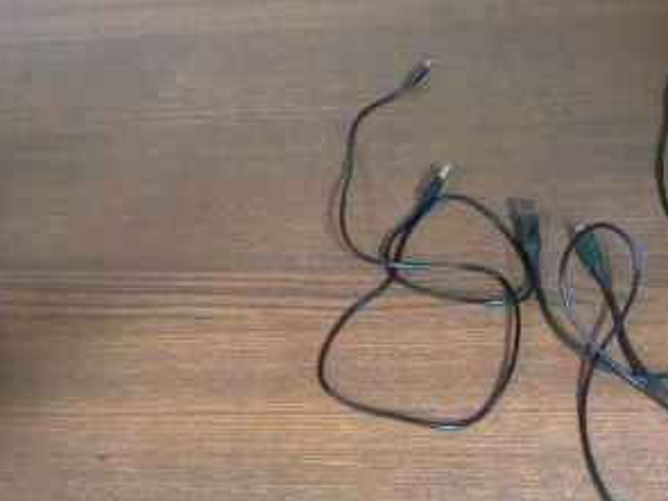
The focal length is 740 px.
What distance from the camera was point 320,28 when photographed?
640mm

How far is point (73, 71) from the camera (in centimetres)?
63.3

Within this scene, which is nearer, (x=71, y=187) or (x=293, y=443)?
(x=293, y=443)

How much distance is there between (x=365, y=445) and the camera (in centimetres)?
45.4

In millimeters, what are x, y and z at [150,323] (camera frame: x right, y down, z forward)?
(-125, 50, 507)

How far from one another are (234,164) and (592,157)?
0.273 metres

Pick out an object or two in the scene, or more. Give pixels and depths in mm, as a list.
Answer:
- central crossing (612,336): 478 mm

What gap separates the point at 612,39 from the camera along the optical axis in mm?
611

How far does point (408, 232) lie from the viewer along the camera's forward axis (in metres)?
0.527

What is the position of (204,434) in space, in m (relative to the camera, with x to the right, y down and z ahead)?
(-0.081, 0.116, 0.465)

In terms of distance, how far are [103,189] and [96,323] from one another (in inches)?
4.47

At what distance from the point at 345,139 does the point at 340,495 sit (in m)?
0.270

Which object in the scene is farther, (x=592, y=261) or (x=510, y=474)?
(x=592, y=261)

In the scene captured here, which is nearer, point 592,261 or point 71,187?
point 592,261

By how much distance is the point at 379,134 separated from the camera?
1.887 ft

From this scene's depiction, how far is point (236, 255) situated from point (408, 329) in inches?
5.32

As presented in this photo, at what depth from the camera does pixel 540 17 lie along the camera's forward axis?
0.629 metres

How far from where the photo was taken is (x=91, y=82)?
624 millimetres
